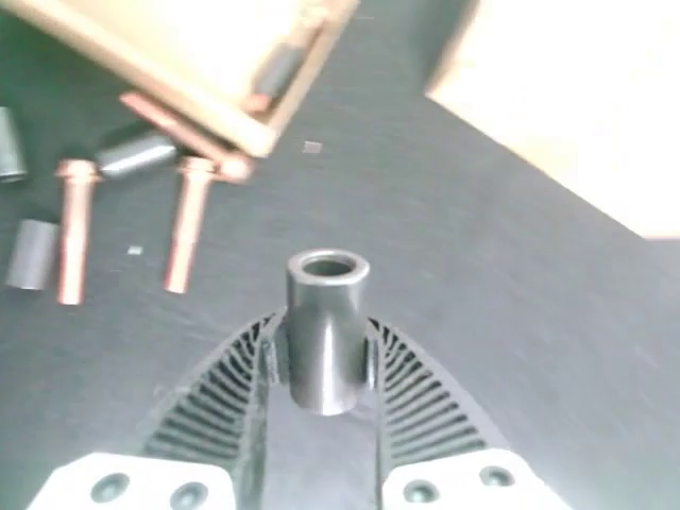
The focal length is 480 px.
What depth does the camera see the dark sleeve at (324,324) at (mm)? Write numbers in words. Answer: One hundred five millimetres.
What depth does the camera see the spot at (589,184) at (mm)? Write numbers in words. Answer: Three hundred eighteen millimetres.
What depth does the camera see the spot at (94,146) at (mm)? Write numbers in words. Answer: Two hundred fifty-nine millimetres.
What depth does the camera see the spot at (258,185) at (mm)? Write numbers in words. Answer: Two hundred eighty-one millimetres.
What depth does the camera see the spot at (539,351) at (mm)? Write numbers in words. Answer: Three hundred twenty-eight millimetres.
